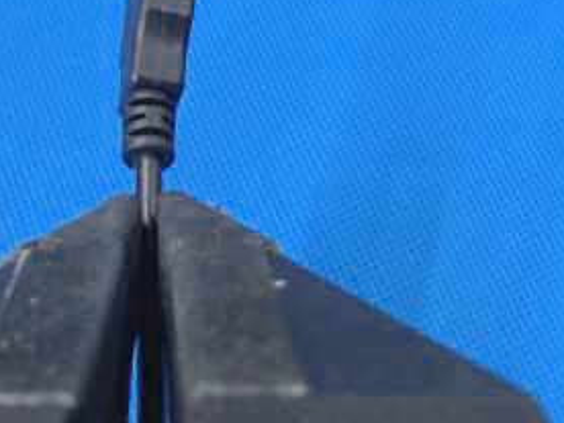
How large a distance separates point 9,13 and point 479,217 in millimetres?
95

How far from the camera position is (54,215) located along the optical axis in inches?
9.08

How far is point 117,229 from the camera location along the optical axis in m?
0.14

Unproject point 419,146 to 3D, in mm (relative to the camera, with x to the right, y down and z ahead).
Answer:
(25, -12, 242)

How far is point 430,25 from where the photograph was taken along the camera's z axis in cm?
25.3

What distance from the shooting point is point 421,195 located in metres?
0.24

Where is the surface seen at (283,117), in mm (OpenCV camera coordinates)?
(0, -17, 243)

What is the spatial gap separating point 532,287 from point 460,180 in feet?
0.07

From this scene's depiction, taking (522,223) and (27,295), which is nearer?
(27,295)

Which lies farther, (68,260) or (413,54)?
(413,54)

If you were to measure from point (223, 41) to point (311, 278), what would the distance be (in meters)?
0.13

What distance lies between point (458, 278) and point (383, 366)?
131 millimetres

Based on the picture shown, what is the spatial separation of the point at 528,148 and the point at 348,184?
0.03m

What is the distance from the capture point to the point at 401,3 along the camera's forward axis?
0.837ft

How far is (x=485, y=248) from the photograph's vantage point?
0.23 metres

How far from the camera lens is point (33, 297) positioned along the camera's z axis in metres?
0.12

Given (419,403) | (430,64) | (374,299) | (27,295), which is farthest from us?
(430,64)

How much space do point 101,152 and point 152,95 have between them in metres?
0.09

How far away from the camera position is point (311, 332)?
11.0 centimetres

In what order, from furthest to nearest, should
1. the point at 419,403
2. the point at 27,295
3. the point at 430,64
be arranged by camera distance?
1. the point at 430,64
2. the point at 27,295
3. the point at 419,403

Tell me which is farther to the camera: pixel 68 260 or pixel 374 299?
pixel 374 299

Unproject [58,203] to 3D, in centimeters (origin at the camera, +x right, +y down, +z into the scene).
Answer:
(-3.9, -0.1, 23.2)

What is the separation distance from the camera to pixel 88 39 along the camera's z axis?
24.7 centimetres
